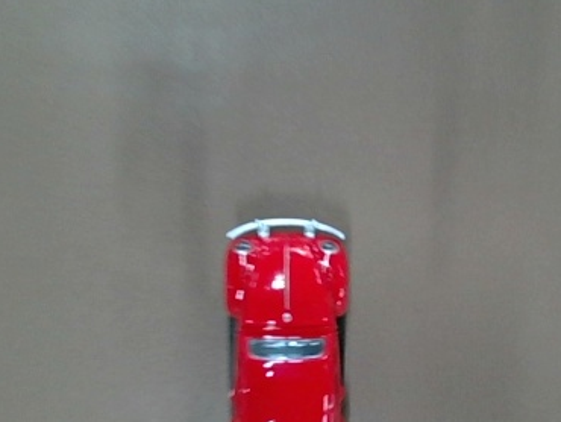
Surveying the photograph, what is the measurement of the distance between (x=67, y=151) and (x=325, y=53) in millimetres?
99

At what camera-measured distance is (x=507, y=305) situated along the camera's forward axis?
22.4cm

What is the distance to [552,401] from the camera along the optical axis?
0.227 m

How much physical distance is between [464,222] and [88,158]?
0.141 m

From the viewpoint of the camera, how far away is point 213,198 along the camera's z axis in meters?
0.220

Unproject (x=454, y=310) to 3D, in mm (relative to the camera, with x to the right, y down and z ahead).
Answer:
(68, 39, 224)

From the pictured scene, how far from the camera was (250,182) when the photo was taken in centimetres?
22.0

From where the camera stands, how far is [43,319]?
0.724ft

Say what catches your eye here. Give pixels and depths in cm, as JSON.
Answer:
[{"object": "toy", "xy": [287, 371], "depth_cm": 19.0}]

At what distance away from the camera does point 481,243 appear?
223 millimetres

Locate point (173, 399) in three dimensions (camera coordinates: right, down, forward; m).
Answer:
(-0.041, 0.073, 0.223)

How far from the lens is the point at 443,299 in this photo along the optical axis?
0.223m

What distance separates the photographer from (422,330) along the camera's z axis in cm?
22.4

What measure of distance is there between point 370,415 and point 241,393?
0.060 meters

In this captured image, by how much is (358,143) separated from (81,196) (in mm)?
103
